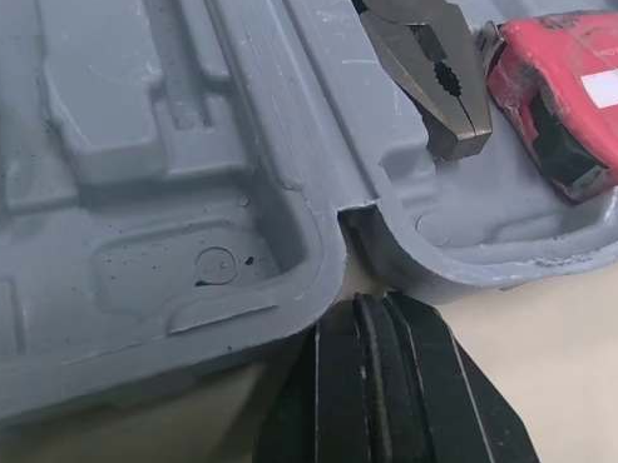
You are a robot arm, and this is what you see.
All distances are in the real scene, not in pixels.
The estimated distance from the spot at (x=300, y=436) to the spot at (x=5, y=51) is 9.7 cm.
From the viewpoint of this photo, the spot at (x=344, y=248) is 8.1 cm away.
The spot at (x=97, y=109) lies at roughly 9.4 cm from the camera.
Of the spot at (x=5, y=51) and the spot at (x=443, y=5), the lower depth value goes to the spot at (x=5, y=51).
